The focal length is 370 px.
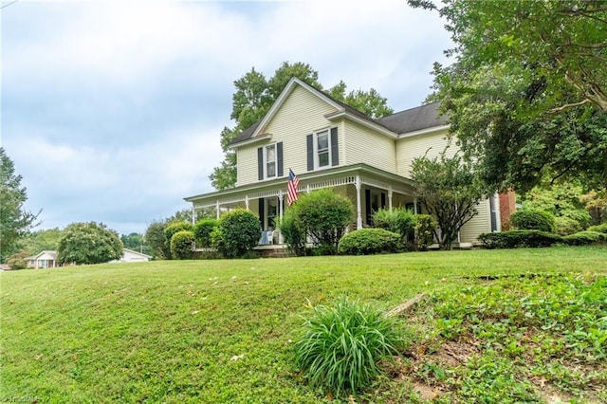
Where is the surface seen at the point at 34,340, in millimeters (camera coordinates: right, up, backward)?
(-3667, -1895, -5027)

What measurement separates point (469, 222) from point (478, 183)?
4935mm

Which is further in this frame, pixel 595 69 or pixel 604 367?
pixel 595 69

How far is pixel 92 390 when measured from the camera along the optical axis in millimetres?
3531

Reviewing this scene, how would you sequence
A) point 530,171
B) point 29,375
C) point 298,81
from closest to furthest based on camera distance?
point 29,375 → point 530,171 → point 298,81

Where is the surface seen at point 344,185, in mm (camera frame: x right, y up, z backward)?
(1805, 726, -16125)

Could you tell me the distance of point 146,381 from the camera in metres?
3.44

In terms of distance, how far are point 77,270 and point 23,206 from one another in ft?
85.0

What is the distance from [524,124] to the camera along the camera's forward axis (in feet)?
33.1

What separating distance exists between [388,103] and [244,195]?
17.6 metres

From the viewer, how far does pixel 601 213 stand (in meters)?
24.3

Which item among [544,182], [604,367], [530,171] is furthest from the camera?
[544,182]

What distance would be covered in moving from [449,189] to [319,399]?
12295 millimetres

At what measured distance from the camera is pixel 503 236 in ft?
41.7

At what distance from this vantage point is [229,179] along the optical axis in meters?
29.0

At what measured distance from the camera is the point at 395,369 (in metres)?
2.87

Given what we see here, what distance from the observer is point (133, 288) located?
6375mm

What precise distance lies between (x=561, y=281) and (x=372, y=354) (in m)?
2.89

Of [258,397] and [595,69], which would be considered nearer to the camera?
[258,397]

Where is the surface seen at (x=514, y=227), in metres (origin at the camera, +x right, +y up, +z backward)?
(9.17, -1.09, -16.02)

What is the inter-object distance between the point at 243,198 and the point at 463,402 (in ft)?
53.9

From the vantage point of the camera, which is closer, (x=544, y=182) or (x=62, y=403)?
(x=62, y=403)

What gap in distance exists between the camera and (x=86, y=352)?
168 inches
